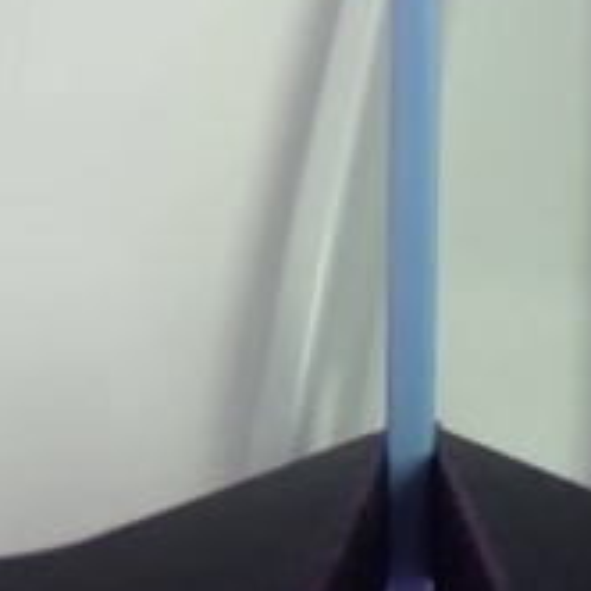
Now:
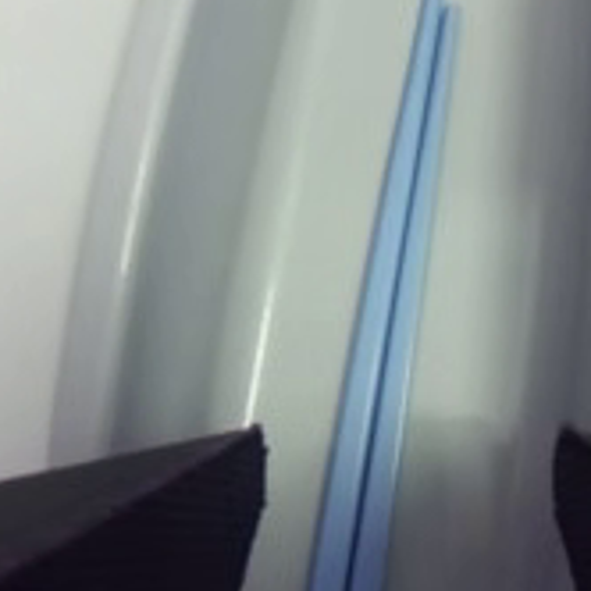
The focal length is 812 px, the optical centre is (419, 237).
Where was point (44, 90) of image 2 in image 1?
[189, 174]
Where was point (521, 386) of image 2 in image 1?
out of view
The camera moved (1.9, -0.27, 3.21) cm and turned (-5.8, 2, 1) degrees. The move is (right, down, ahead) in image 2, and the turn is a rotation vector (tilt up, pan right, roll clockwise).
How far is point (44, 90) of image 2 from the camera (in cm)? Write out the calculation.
In image 1: (189, 174)
Lens distortion: too large to triangulate
Depth by eye ~ 17.6 cm
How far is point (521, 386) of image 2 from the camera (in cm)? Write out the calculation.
In image 1: out of view, so can't triangulate
Depth by eye ~ 15.2 cm
